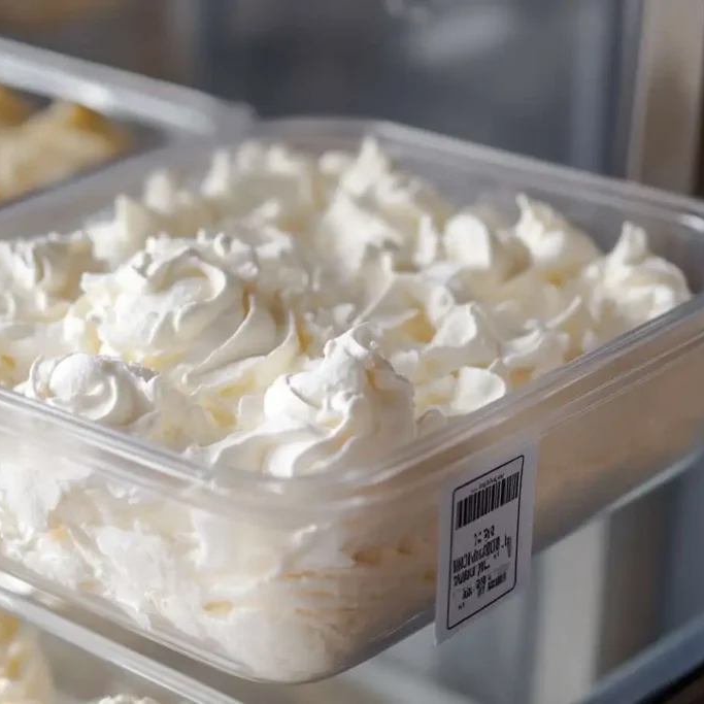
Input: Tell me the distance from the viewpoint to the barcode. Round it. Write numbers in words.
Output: forty-three centimetres
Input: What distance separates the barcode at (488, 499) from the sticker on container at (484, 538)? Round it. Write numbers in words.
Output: one centimetre
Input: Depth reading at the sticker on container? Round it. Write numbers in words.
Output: forty-four centimetres
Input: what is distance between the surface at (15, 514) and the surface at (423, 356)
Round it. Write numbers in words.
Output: ten centimetres
